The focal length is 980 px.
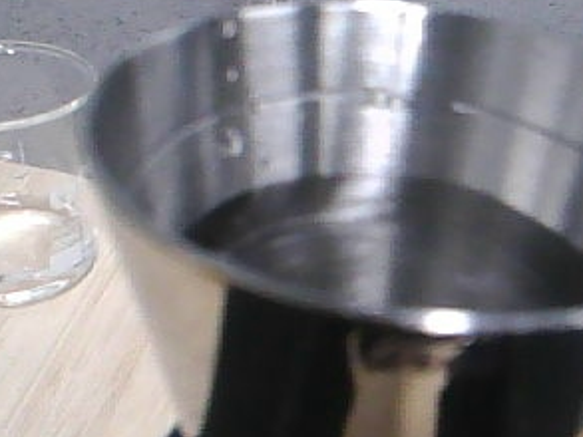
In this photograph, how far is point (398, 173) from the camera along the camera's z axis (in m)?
0.111

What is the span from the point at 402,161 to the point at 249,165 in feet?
0.058

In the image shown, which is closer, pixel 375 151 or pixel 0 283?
pixel 375 151

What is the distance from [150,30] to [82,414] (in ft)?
0.914

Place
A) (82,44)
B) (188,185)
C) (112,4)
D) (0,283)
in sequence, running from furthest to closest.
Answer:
(112,4), (82,44), (0,283), (188,185)

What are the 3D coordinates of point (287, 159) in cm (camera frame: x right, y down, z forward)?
(0.0, -0.6, 10.8)

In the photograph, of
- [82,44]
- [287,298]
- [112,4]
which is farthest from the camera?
[112,4]

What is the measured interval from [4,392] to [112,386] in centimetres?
2.6

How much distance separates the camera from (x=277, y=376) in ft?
0.214

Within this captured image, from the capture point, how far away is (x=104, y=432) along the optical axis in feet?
0.810

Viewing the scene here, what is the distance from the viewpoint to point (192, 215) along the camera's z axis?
10.0 centimetres

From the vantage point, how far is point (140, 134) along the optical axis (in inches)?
3.55

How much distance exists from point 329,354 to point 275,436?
0.039ft

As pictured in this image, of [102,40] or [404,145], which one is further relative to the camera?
[102,40]

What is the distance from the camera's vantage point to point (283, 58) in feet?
0.338

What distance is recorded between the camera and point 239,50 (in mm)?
100

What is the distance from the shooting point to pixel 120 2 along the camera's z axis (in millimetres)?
517

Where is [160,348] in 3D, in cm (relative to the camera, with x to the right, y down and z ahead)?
(-1.0, 1.0, 7.7)

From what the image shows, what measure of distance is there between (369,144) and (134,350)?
17.4 centimetres

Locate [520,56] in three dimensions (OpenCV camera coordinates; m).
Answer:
(0.024, -0.017, 0.102)

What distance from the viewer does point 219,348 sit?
0.219 ft

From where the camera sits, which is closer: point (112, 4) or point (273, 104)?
point (273, 104)

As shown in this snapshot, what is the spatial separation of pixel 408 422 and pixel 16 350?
22.1 cm
